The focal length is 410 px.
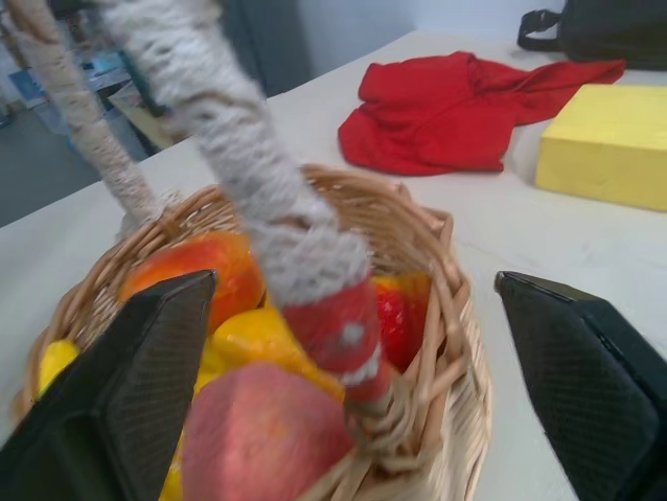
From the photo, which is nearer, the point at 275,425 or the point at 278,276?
the point at 278,276

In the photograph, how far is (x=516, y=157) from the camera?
15.61 inches

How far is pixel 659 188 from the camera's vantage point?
29.1 centimetres

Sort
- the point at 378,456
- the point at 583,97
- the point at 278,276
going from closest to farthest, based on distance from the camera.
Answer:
the point at 278,276
the point at 378,456
the point at 583,97

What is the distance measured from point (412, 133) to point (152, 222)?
312mm

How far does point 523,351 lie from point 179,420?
74 millimetres

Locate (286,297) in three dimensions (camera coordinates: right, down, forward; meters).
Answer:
(-0.009, 0.009, 0.082)

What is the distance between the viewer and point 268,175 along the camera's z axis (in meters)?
0.074

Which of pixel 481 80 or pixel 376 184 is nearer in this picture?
pixel 376 184

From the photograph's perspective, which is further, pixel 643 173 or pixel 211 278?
pixel 643 173

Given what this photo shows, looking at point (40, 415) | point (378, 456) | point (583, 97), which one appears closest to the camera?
point (40, 415)

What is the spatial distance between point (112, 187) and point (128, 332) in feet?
0.608

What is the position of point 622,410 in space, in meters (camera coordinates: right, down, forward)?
(0.043, 0.024, 0.062)

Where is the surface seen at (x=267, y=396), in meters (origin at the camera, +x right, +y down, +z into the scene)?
(-0.022, 0.049, 0.138)

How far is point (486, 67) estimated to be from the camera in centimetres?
53.1

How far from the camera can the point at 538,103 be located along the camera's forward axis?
462 millimetres

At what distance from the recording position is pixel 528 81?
1.623ft

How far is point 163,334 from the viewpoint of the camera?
0.072 m

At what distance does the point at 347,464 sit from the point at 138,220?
0.189 m

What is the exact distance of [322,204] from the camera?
80 mm

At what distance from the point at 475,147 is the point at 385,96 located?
0.136 meters

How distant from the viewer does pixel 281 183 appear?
75 mm

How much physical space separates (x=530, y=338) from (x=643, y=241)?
0.838 ft
